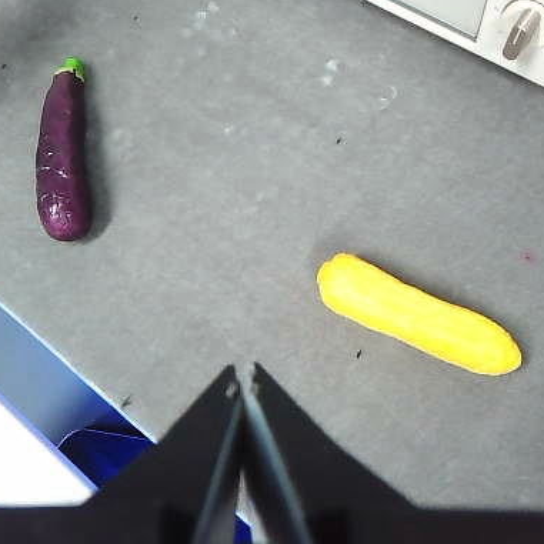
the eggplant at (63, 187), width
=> 3.4cm
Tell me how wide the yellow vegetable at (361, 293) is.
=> 3.4cm
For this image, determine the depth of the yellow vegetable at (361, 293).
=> 40.6cm
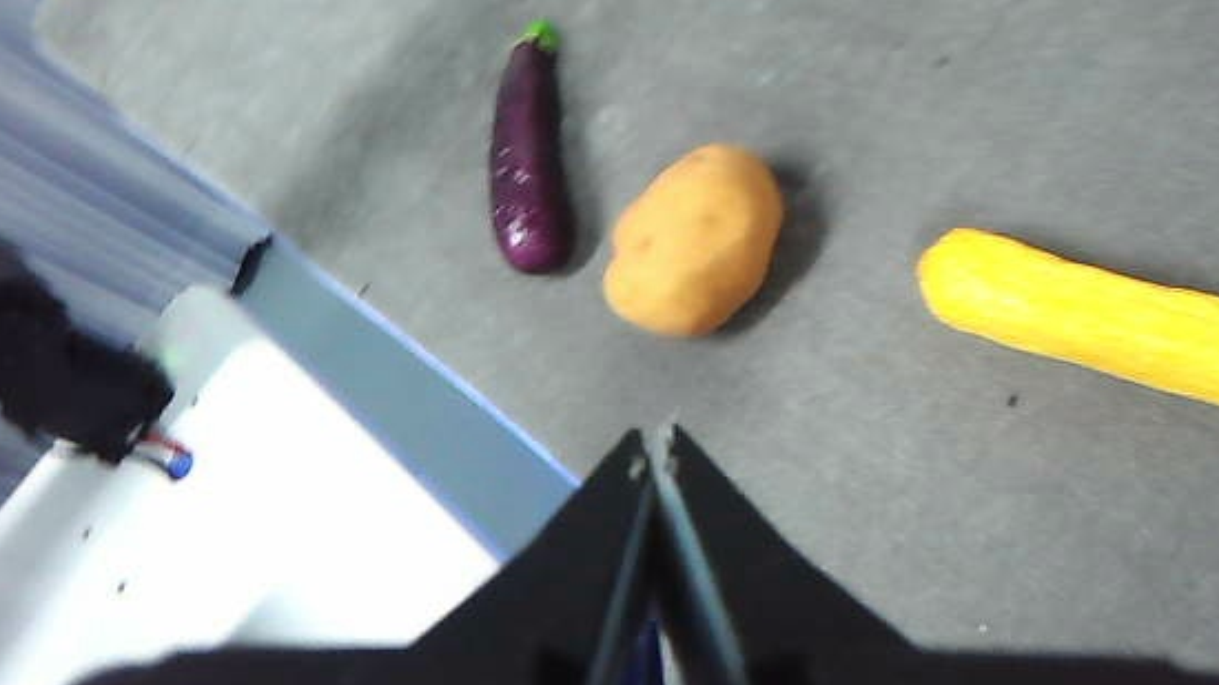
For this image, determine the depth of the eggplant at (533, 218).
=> 48.0cm
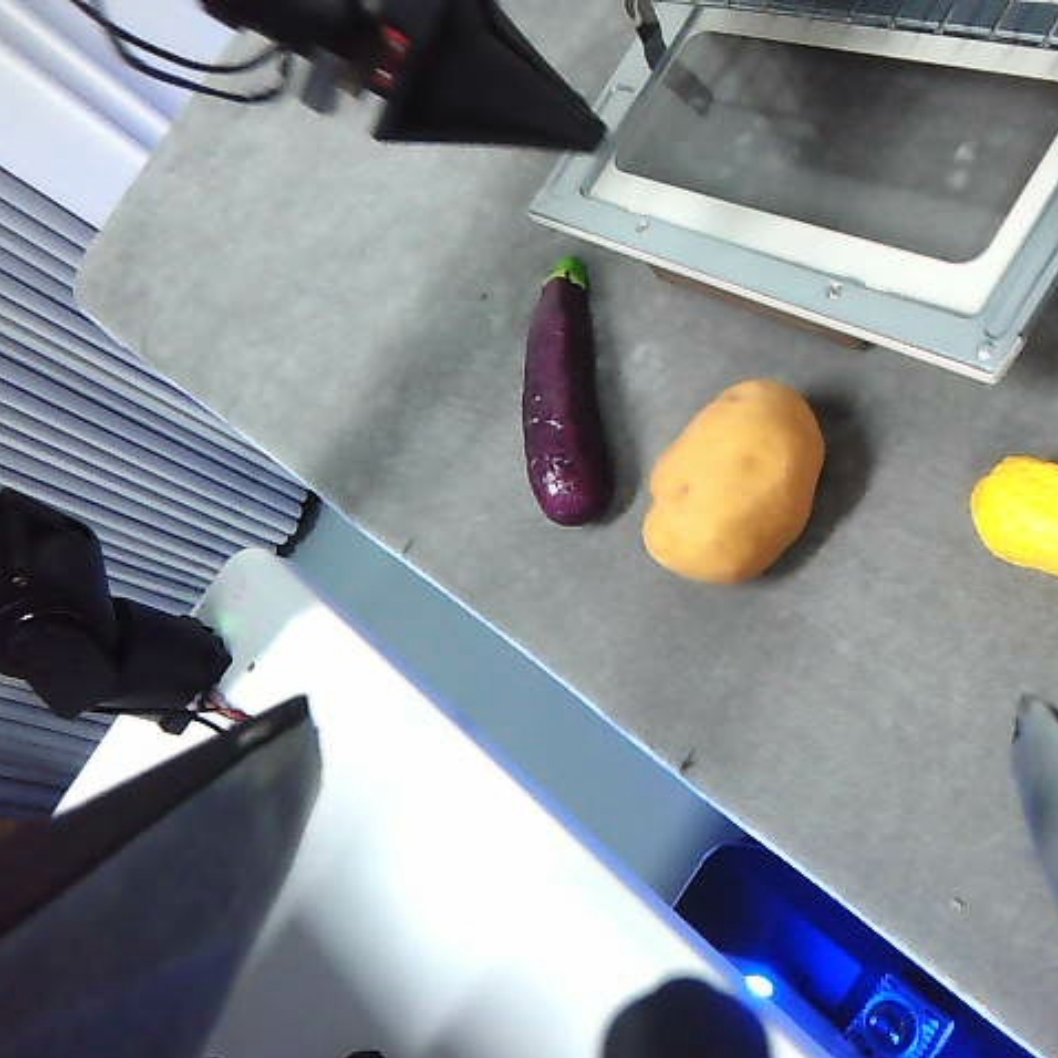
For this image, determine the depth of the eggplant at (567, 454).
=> 47.0cm
